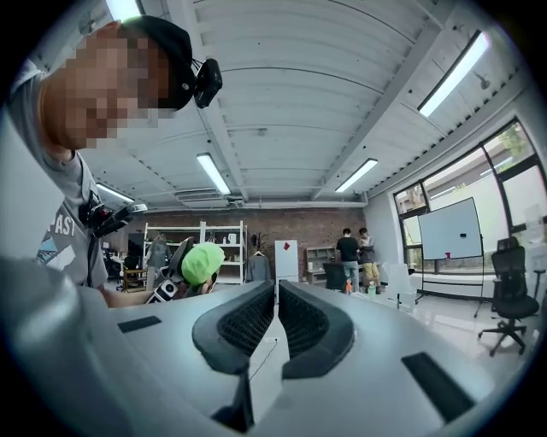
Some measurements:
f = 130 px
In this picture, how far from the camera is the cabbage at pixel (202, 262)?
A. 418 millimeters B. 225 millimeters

B. 225 millimeters

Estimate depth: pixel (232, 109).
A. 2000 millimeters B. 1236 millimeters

B. 1236 millimeters

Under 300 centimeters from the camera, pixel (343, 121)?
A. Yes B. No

A. Yes

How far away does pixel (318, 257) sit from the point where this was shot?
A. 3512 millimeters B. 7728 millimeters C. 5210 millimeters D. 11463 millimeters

A. 3512 millimeters

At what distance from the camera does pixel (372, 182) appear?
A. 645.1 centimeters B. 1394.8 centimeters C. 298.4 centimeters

C. 298.4 centimeters

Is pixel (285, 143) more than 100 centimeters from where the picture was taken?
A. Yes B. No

A. Yes

